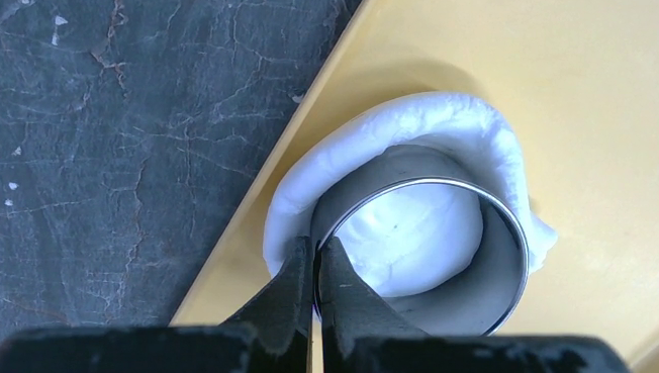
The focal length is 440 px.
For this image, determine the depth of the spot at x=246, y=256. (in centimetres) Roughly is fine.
17 cm.

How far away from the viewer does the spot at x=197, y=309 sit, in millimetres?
179 mm.

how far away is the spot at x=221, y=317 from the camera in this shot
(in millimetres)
183 mm.

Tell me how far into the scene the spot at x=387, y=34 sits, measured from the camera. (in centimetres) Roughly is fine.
14 cm.

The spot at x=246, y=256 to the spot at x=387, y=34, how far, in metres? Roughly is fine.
0.10 m.

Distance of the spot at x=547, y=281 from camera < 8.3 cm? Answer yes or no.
No.

